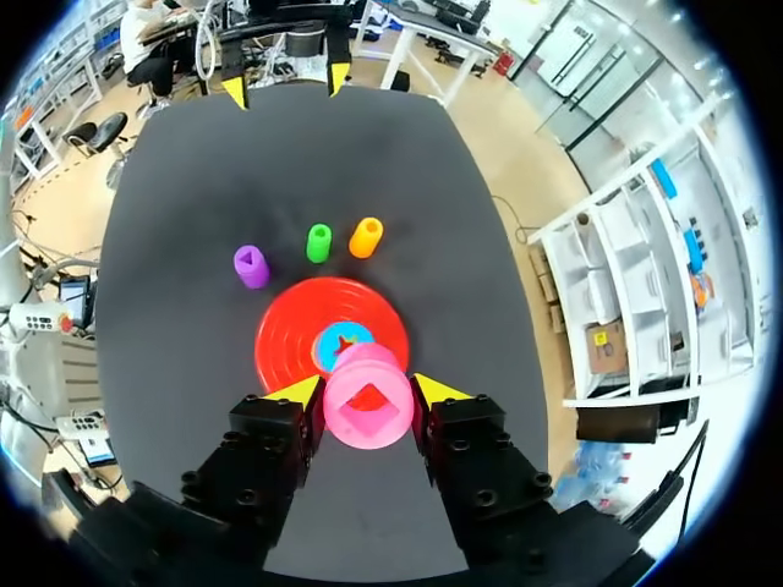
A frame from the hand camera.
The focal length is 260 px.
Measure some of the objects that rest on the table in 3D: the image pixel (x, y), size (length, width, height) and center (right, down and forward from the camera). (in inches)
- purple cylinder: [251, 265], [1.3, 1.2, 2.1], [-5.9, -1.0, 10.0] in
- green cylinder: [319, 236], [1.1, 1.0, 2.1], [-3.3, -2.1, 11.1] in
- orange cylinder: [367, 234], [1.2, 1.2, 2.1], [-1.3, -2.5, 11.9] in

